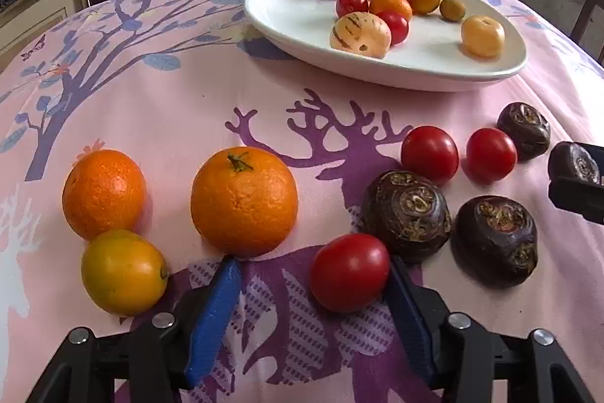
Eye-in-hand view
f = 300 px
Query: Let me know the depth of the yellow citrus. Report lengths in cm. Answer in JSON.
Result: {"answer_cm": 9.4}
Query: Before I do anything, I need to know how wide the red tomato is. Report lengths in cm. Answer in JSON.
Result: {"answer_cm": 2.8}
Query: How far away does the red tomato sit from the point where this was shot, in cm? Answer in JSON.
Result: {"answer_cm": 10.1}
